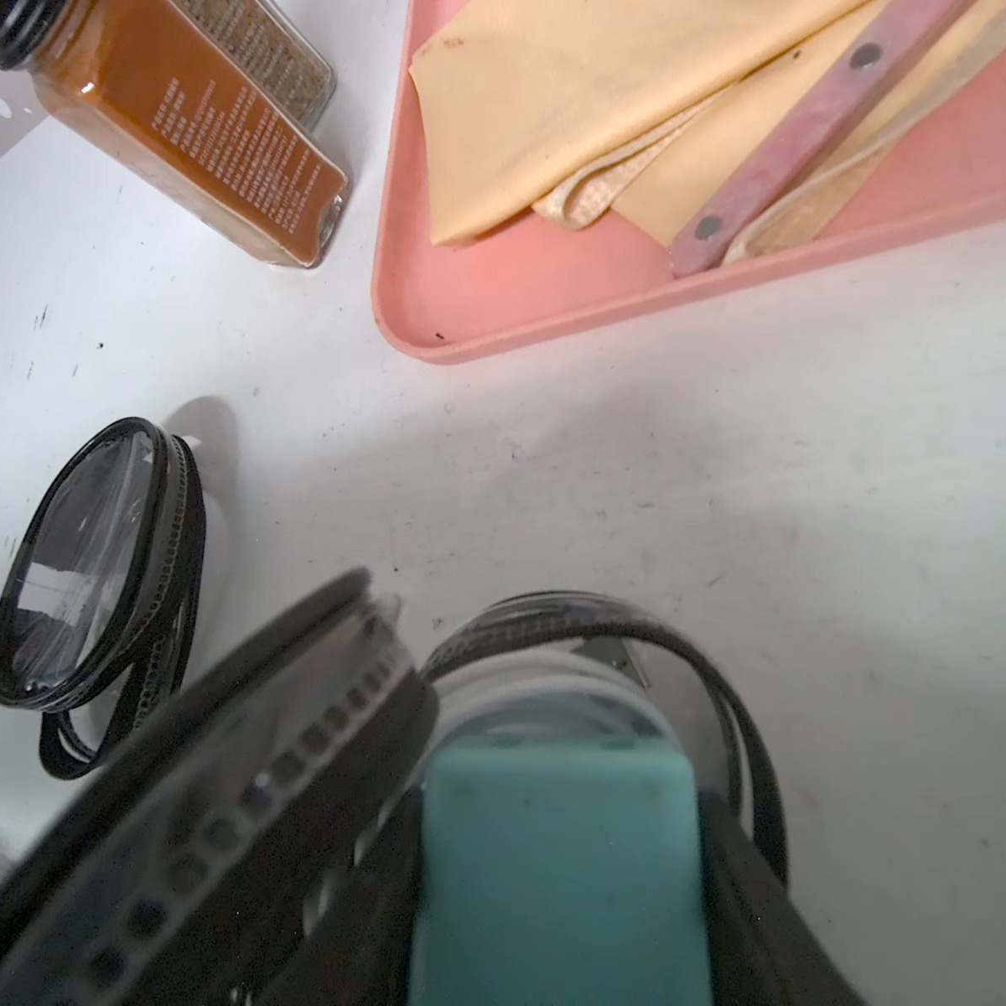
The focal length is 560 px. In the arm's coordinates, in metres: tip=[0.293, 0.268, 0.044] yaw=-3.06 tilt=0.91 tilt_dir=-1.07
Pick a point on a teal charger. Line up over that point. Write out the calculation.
Teal charger: pixel (557, 898)
Going straight down, the gripper lands at: (563, 818)
Error right in the picture ≈ 0.009 m
Error up in the picture ≈ -0.006 m
Picture right, in the arm's axes = (cos(yaw), sin(yaw)) = (cos(-3.06), sin(-3.06)) = (-0.997, -0.082)
Picture up, in the arm's axes = (-sin(yaw), cos(yaw)) = (0.082, -0.997)
Move = error right * picture right + error up * picture up = 0.009 * (-0.997, -0.082) + (-0.006) * (0.082, -0.997) = (-0.009, 0.005) m
Target = tip + move = (0.293, 0.268) + (-0.009, 0.005) = (0.284, 0.273) m
Length of the move = sqrt((-0.009)^2 + 0.005^2) = 0.010 m
Lined up already (within 0.02 m)? 0.010 < 0.02, so yes
